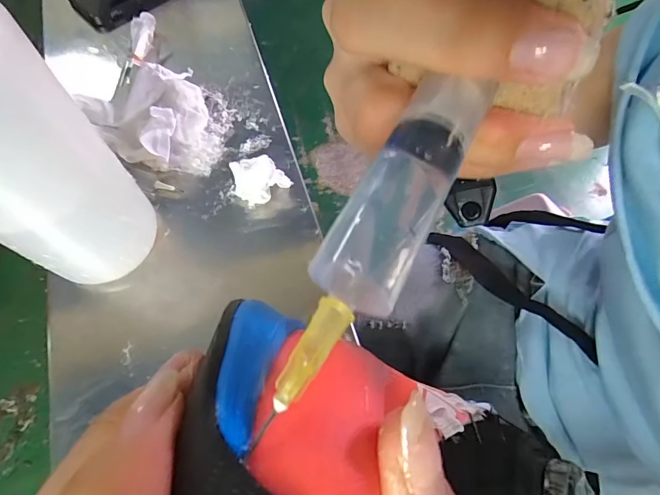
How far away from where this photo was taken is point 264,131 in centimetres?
40.1

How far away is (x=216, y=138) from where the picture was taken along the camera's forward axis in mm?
389

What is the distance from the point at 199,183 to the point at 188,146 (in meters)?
0.040

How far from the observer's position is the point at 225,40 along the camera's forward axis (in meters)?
0.533

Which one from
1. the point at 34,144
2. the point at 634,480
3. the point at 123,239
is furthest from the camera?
the point at 634,480

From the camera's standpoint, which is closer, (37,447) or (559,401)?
(37,447)

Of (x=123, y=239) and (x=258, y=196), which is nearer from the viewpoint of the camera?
(x=123, y=239)

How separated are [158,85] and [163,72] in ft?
0.076

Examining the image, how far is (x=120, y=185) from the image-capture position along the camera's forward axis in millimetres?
296

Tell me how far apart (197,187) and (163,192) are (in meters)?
0.032

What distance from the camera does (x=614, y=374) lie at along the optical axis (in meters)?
0.312

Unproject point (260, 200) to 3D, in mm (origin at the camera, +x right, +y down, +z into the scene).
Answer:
(-65, -45, 359)

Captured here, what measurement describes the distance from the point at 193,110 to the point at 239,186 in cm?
8.8

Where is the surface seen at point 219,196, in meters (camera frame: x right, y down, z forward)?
(-0.107, -0.051, 0.370)

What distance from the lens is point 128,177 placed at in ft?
1.008

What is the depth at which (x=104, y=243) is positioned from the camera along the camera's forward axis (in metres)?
0.295

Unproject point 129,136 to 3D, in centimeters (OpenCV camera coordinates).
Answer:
(-18.9, -10.6, 35.7)

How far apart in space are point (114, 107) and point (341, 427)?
38.6 centimetres

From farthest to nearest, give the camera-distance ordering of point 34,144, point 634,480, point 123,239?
1. point 634,480
2. point 123,239
3. point 34,144

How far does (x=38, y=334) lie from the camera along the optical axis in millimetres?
344

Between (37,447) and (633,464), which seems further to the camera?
(633,464)

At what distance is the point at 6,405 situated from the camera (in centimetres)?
32.2

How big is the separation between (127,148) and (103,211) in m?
0.100
